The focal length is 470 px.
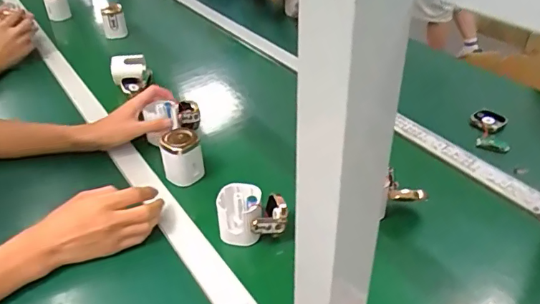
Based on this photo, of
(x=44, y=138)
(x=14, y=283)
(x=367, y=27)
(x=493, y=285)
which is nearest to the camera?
(x=367, y=27)

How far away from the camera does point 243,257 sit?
0.64 m

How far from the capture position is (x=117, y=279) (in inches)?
23.16

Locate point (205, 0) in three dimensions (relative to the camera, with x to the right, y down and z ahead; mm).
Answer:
(-232, -542, 1684)

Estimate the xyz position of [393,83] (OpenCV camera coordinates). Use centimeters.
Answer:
(6.1, -3.4, 23.2)

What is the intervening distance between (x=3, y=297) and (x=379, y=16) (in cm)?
56.6

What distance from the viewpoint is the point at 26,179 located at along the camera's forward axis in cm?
83.3

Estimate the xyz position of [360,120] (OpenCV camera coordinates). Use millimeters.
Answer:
(44, -15, 231)

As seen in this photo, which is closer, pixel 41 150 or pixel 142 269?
pixel 142 269

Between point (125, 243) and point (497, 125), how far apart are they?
66.4cm

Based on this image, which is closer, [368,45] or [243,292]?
[368,45]

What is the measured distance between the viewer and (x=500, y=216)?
0.67m

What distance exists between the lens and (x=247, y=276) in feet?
2.09

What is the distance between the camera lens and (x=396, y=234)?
0.67m

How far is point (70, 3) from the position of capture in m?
1.41

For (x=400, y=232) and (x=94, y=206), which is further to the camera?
(x=400, y=232)

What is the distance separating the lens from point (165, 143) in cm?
71.4

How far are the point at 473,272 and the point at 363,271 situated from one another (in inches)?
16.50

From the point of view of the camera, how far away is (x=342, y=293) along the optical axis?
1.009 feet

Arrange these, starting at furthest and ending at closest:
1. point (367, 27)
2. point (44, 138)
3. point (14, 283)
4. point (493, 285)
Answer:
point (44, 138) > point (493, 285) > point (14, 283) > point (367, 27)

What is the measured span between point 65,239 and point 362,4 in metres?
0.52

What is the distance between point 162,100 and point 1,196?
0.33 metres

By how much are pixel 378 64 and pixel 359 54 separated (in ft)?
0.05
